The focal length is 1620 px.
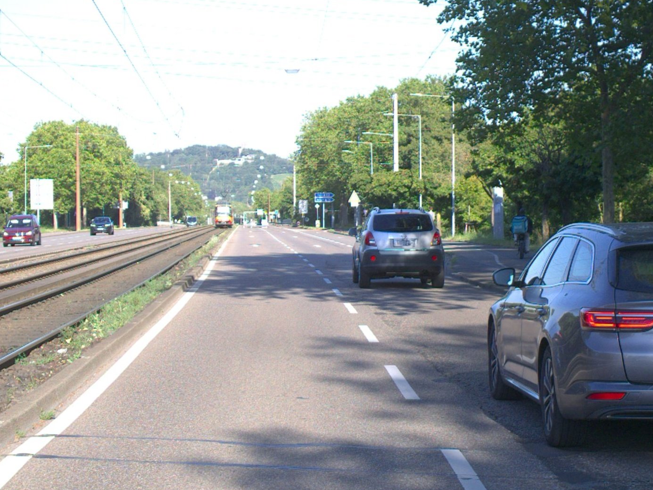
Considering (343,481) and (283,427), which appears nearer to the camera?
(343,481)

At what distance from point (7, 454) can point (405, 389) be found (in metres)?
5.56

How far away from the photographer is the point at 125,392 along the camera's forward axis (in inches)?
560

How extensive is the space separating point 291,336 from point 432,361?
381 centimetres

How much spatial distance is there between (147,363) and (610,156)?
30.0 meters

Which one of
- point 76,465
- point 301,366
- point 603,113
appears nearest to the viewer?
point 76,465

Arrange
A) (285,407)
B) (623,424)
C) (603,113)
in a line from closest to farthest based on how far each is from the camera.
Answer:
(623,424)
(285,407)
(603,113)

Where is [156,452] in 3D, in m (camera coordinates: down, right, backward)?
(1.34, -1.10, -10.46)

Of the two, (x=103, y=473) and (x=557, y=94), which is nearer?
(x=103, y=473)

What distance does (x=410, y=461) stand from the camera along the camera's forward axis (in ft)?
33.2

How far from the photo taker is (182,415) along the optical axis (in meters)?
12.5

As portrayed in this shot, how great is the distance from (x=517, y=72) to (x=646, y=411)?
32.6 meters

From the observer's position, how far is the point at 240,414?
41.8ft

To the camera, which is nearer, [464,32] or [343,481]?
[343,481]

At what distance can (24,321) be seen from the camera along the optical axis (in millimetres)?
25502

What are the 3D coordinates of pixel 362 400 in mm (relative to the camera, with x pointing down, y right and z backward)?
(1310, 305, -13751)

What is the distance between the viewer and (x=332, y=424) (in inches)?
478

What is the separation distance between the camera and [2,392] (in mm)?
14779

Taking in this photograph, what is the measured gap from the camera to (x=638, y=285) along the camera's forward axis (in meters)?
9.15

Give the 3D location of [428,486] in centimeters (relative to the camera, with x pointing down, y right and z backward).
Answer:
(136, 58, -920)

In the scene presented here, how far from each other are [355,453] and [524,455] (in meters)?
1.12

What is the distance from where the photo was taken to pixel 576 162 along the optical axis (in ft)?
174

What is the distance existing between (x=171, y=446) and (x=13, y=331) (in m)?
12.9
